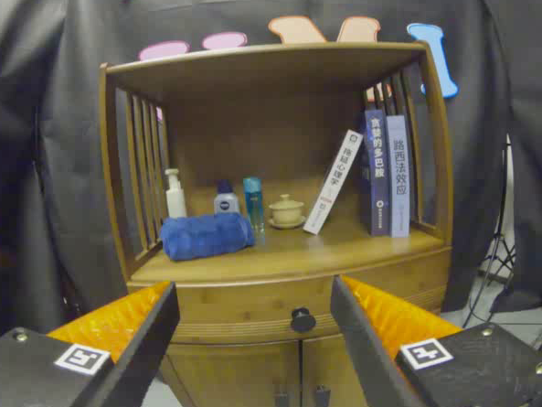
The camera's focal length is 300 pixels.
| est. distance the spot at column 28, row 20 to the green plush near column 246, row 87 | not found |
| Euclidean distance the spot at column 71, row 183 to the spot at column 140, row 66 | 491mm |
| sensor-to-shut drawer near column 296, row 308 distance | 450mm |
